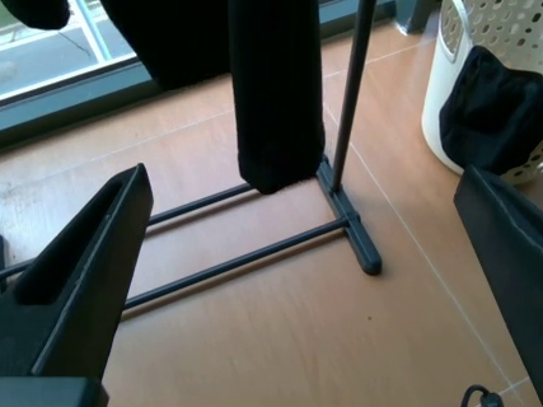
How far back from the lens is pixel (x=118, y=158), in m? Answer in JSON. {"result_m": 1.054}
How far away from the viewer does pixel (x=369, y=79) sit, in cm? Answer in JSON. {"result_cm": 114.8}
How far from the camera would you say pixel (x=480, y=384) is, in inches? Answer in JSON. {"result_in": 29.9}
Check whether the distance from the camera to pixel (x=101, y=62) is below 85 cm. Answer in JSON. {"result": false}
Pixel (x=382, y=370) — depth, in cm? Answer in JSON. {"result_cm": 78.0}
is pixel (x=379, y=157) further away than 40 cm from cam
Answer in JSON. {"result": true}
